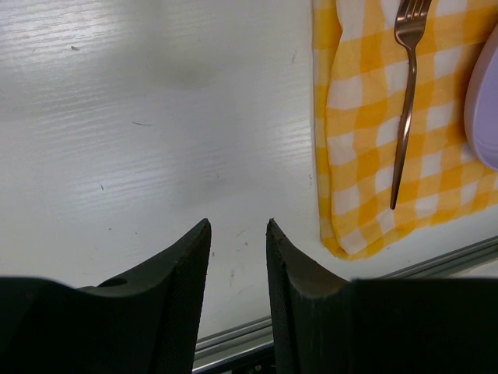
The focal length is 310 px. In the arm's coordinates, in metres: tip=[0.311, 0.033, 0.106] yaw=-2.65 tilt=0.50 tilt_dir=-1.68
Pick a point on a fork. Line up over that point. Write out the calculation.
Fork: at (412, 12)
Spot straight below the gripper: (203, 154)
Offset right in the image ≈ 0.156 m
Offset up in the image ≈ 0.098 m
Image right, in the arm's axes = (cos(yaw), sin(yaw)) = (cos(-2.65), sin(-2.65)) = (-0.882, -0.472)
Image up, in the arm's axes = (-sin(yaw), cos(yaw)) = (0.472, -0.882)
Move = offset right · image right + offset up · image up = 0.156 · (-0.882, -0.472) + 0.098 · (0.472, -0.882) = (-0.091, -0.160) m
New position = tip + move = (0.311, 0.033) + (-0.091, -0.160) = (0.220, -0.127) m
Distance to move = √((-0.091)² + (-0.160)²) = 0.184 m
Lined up already (within 0.02 m)? 0.184 ≥ 0.02, so no
